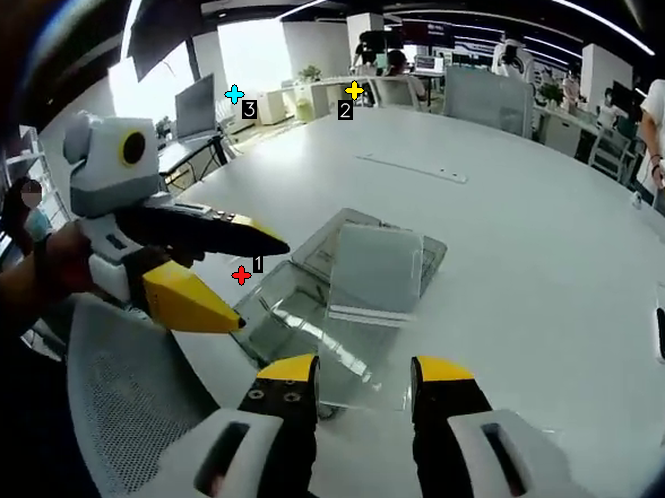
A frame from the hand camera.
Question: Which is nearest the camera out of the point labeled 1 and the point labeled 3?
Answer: point labeled 1

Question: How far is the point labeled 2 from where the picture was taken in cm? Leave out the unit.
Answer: 373

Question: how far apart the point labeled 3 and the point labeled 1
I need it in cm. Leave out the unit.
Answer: 477

